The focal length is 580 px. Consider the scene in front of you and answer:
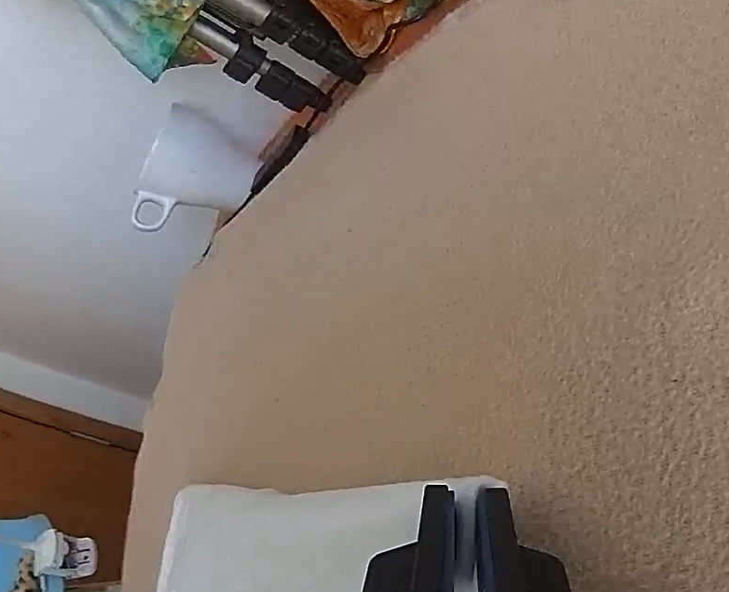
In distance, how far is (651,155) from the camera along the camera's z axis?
0.390 ft

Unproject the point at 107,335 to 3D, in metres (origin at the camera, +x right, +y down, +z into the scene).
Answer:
(-0.547, 0.070, 1.131)

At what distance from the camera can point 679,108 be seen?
0.382 feet

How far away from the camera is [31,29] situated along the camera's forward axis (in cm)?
40.3

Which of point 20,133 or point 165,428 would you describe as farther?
point 20,133

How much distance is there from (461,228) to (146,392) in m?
1.535

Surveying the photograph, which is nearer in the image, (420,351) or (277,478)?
(420,351)

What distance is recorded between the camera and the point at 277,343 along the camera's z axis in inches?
10.66

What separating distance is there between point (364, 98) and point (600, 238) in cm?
20.8

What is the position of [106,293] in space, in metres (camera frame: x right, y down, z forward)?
(-0.445, -0.014, 0.920)

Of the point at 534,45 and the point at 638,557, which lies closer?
the point at 638,557

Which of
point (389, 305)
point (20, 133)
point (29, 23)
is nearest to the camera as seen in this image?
point (389, 305)

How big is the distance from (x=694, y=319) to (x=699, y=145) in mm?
41

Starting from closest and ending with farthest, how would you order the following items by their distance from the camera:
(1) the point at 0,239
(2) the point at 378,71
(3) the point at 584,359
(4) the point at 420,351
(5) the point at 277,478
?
1. (3) the point at 584,359
2. (4) the point at 420,351
3. (5) the point at 277,478
4. (2) the point at 378,71
5. (1) the point at 0,239

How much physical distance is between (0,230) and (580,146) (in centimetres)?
88.1

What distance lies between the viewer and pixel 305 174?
33.4 cm

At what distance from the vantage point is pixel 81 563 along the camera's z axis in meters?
0.620

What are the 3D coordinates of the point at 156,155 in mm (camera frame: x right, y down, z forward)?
(-170, -115, 434)

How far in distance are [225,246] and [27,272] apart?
660 mm

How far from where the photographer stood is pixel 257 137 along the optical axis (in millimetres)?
512

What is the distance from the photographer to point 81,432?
1.501m

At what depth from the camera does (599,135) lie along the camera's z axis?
0.137m

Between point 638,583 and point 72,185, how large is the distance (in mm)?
706
